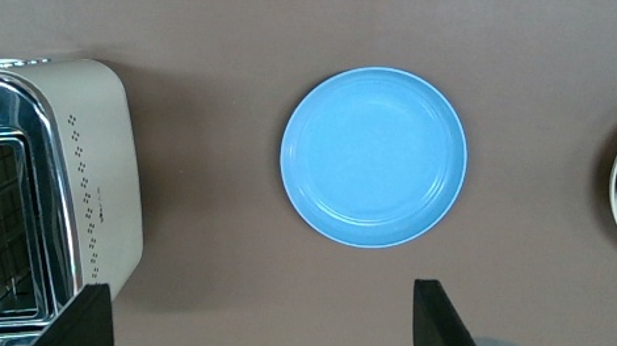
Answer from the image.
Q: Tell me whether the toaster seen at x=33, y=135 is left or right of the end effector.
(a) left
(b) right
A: (a) left
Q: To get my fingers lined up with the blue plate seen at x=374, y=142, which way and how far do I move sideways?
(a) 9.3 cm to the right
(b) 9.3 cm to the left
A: (a) 9.3 cm to the right
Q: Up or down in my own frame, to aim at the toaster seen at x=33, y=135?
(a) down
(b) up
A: (b) up
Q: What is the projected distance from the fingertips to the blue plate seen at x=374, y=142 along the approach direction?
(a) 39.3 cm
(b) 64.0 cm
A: (a) 39.3 cm
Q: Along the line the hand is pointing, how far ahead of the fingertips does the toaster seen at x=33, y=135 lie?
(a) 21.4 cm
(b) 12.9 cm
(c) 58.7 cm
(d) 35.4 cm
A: (a) 21.4 cm
